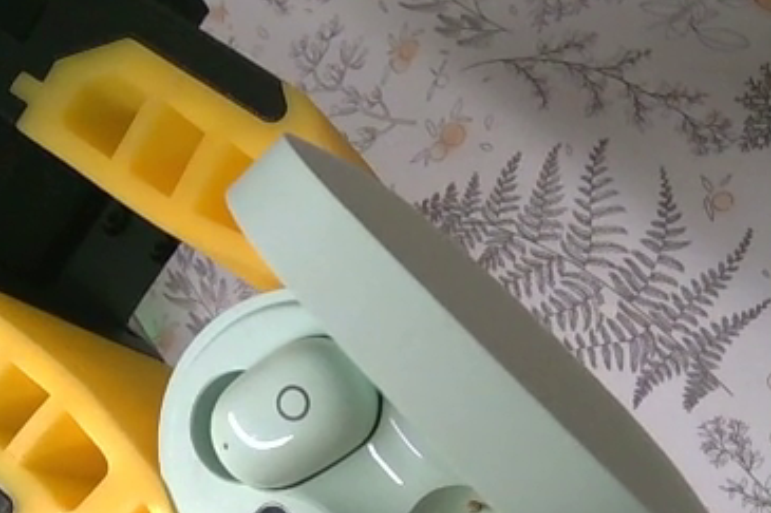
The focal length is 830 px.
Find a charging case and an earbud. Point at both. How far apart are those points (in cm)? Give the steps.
Charging case: pixel (503, 471), depth ≈ 6.3 cm
Earbud: pixel (303, 408), depth ≈ 9.6 cm
Offset in the image plane ≈ 1.6 cm
Depth offset = 9.6 − 6.3 = 3.3 cm
Total distance = √(offset in the image plane² + depth offset²) = √(1.6² + 3.3²) = 3.7 cm
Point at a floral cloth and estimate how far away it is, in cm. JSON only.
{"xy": [672, 93], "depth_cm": 33.4}
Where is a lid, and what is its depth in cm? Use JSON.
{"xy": [533, 431], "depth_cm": 6.2}
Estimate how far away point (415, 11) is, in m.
0.415
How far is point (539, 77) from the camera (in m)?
0.370
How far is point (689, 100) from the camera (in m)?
0.330
